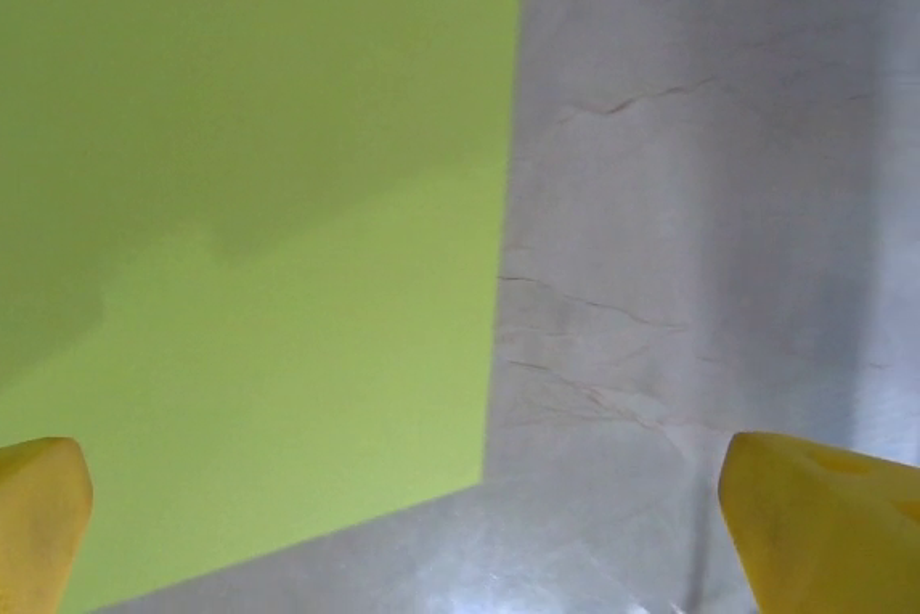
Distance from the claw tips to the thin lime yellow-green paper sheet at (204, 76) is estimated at 8 centimetres.
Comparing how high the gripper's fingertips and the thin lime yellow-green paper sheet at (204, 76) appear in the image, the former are lower.
